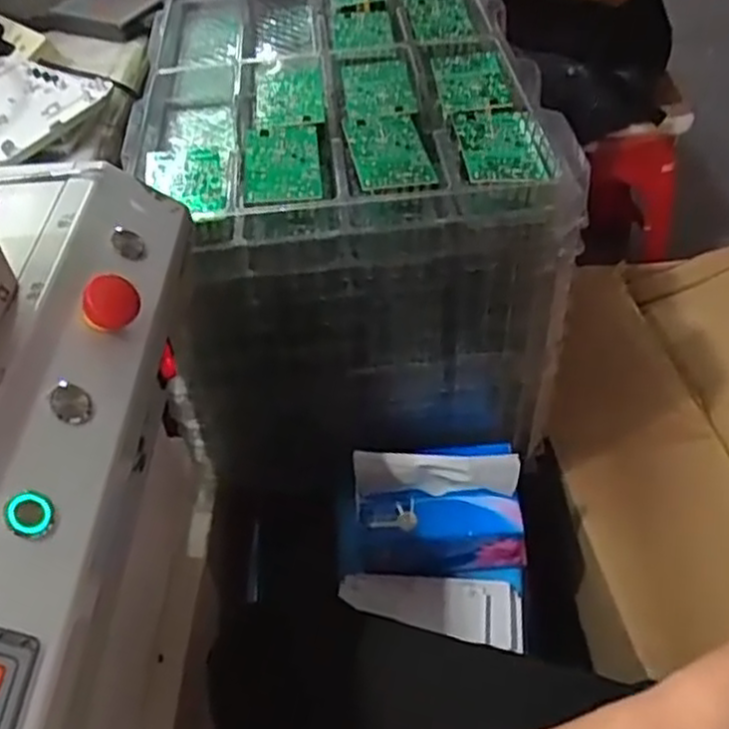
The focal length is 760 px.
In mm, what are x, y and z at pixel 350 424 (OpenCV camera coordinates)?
(-14, 56, 722)

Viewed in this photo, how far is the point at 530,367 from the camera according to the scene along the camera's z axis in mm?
709

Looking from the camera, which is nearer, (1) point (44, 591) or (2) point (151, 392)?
(1) point (44, 591)

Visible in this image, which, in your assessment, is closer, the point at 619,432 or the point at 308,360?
the point at 308,360

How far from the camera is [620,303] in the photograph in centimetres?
102.4

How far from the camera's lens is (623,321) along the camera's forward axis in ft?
3.32

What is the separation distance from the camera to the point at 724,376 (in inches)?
37.91

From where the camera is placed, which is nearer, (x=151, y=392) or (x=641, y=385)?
(x=151, y=392)

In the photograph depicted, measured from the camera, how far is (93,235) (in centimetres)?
42.6

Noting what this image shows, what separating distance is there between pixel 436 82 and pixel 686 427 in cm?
50.0

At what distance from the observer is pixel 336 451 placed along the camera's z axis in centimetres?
74.9

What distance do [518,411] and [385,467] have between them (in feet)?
0.50

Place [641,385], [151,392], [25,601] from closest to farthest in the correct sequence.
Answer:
[25,601] → [151,392] → [641,385]

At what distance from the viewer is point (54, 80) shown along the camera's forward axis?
2.487 ft

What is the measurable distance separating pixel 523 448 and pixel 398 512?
154mm

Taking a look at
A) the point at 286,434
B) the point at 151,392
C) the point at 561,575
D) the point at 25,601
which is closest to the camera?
the point at 25,601

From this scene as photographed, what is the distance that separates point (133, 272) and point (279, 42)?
1.541ft

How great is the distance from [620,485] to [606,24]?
60.4 cm

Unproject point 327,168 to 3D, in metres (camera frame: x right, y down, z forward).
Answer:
(-0.031, -0.162, 0.617)

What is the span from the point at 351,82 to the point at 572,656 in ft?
2.04

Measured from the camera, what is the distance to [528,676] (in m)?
0.57

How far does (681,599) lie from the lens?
76.4cm

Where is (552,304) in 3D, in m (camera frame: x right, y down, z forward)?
(0.158, -0.051, 0.643)
